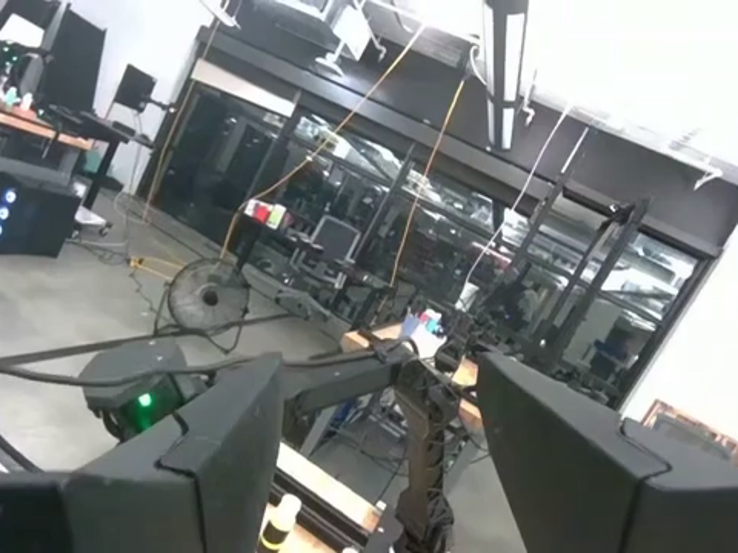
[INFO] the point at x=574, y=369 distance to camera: 4.48 m
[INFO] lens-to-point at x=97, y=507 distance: 0.04 m
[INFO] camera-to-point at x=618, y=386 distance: 4.37 m
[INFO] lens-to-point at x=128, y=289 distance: 3.58 m
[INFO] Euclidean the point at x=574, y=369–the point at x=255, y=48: 4.40 m
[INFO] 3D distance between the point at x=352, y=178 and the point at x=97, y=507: 4.99 m
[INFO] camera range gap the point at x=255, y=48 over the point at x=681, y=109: 1.28 m
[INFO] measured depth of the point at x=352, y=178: 4.93 m
